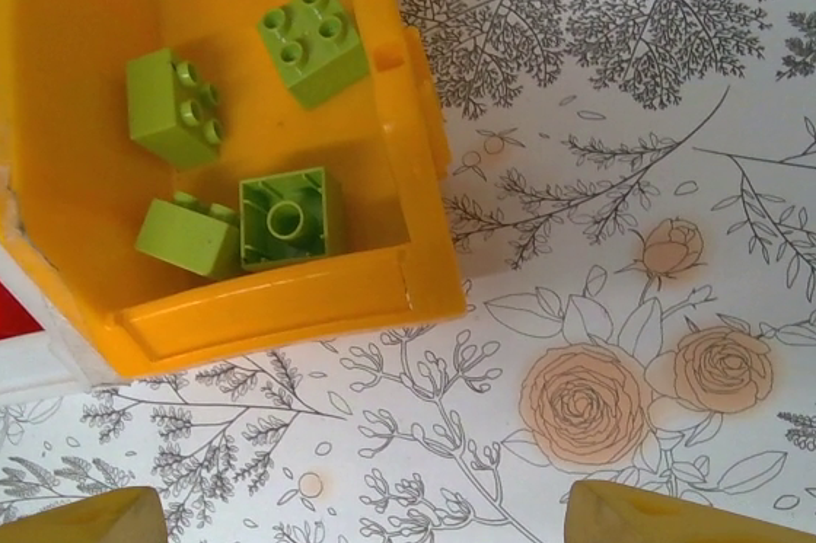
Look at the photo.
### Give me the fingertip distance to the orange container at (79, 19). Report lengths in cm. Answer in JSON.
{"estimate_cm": 19.6}

